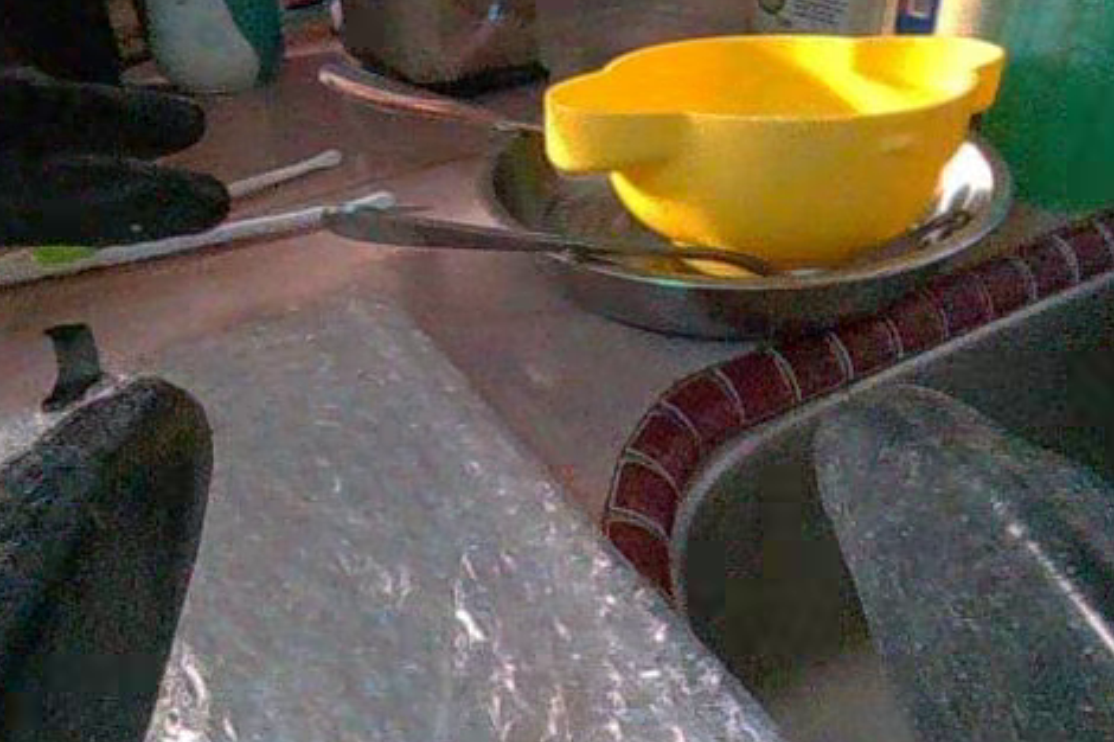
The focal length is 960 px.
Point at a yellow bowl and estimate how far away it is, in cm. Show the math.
Pixel: (783, 150)
Endpoints: (548, 150), (956, 150)
Span in the image = 956 - 548 = 408 px
True span ~ 11.3 cm
Distance from the camera = focal length * true span / span in the image = 960 * 11.3 / 408 = 26.6 cm
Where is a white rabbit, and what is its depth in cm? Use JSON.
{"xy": [205, 55], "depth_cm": 50.1}
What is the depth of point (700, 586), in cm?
25.2
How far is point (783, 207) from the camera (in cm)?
25.9
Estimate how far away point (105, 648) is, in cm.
7.1
